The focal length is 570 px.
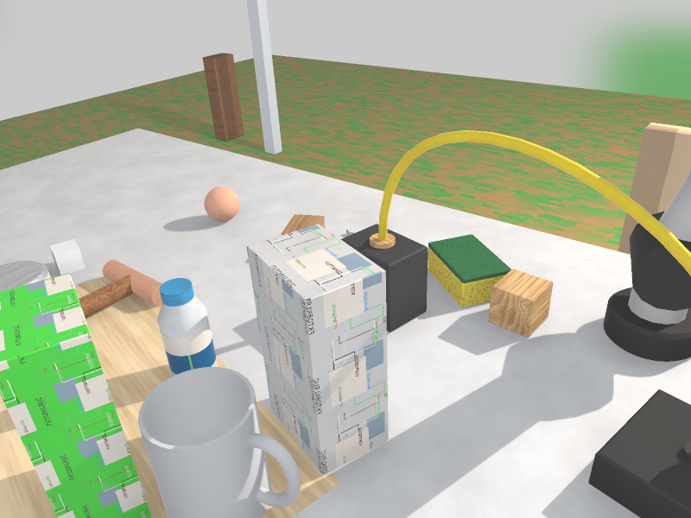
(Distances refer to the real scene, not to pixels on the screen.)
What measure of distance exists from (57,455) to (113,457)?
3.8 centimetres

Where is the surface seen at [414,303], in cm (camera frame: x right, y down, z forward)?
(7.7, 5.0, 64.3)

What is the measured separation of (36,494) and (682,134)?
4.972 ft

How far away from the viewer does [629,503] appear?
1.400 ft

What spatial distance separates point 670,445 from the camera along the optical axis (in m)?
0.44

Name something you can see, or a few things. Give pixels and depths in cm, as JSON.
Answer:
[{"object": "box", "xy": [323, 342], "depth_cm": 41.0}, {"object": "mug", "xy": [219, 463], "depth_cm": 38.5}, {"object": "block", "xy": [67, 256], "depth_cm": 77.8}]

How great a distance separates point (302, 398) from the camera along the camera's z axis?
17.88 inches

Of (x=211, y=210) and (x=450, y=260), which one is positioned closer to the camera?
(x=450, y=260)

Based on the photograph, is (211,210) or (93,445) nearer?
(93,445)

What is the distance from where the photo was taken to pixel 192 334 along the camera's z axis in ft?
1.79

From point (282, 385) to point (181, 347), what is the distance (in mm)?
121

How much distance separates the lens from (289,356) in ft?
1.47

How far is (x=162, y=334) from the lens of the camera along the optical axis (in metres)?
0.55

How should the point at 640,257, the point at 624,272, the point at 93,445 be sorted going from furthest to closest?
1. the point at 624,272
2. the point at 640,257
3. the point at 93,445

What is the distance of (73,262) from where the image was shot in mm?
786

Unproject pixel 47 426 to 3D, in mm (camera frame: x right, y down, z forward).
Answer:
(-192, 108, 368)

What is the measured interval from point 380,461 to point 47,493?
0.25 m

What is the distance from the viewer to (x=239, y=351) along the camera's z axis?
2.032ft
